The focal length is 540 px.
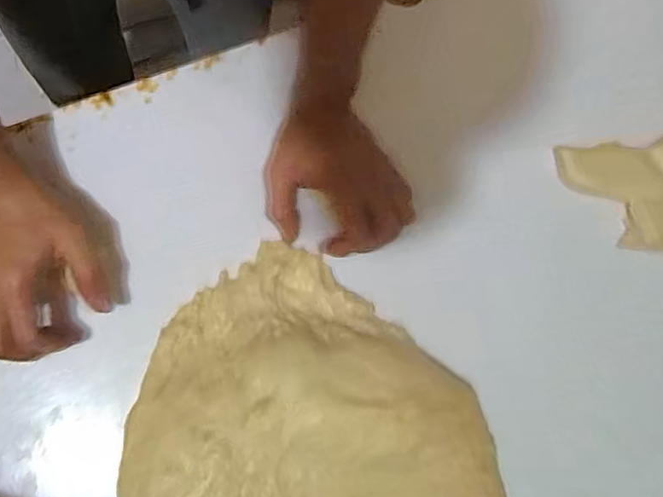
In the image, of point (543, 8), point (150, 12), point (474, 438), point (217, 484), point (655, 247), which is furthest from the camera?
point (150, 12)

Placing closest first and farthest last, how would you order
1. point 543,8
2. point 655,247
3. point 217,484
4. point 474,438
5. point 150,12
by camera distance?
point 217,484, point 474,438, point 655,247, point 543,8, point 150,12

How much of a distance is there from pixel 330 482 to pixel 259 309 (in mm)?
133

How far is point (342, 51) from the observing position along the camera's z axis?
0.399 meters

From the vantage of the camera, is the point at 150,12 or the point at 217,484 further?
the point at 150,12

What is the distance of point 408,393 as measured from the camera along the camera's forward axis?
16.49 inches

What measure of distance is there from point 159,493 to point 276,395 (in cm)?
10.8

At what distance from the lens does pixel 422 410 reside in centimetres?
41.6

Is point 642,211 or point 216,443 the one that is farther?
point 642,211

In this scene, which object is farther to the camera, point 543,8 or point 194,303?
point 543,8

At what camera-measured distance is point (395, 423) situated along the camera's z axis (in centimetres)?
41.3

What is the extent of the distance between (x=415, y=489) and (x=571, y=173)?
0.303m

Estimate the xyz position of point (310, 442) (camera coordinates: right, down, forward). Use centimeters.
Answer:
(-2.1, 13.7, 40.4)

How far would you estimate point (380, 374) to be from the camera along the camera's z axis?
42.4 centimetres

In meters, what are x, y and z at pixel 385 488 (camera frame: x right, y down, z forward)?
(0.031, 0.169, 0.417)

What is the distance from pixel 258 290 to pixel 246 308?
0.060ft

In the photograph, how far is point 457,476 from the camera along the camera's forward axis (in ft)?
1.408

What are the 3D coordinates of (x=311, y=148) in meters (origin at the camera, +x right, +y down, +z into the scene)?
(-0.021, -0.081, 0.432)

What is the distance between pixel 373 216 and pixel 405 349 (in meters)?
0.107

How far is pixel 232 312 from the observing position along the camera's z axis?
44.0 centimetres

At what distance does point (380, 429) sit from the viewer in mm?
412

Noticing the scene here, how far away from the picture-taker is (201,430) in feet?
1.303

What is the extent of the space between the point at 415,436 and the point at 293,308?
5.05 inches
